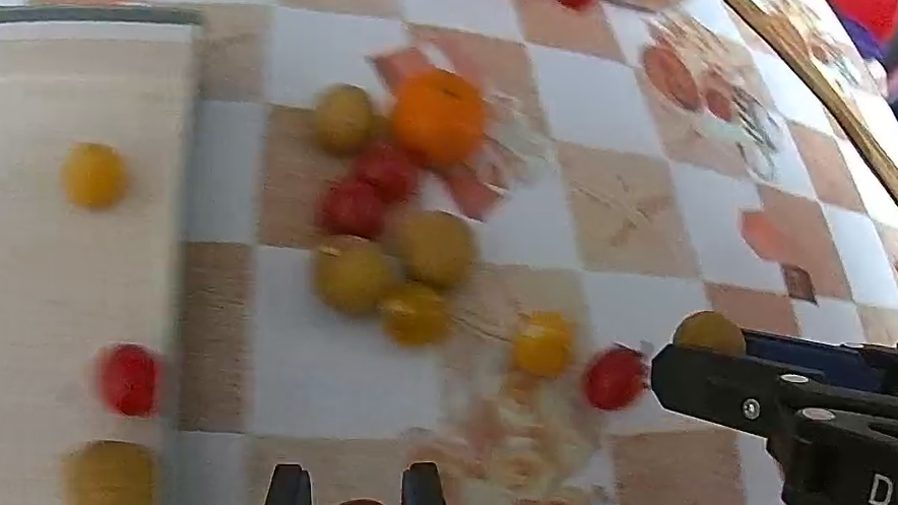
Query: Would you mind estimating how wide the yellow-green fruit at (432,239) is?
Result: 2.7cm
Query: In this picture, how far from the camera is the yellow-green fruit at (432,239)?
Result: 20.5cm
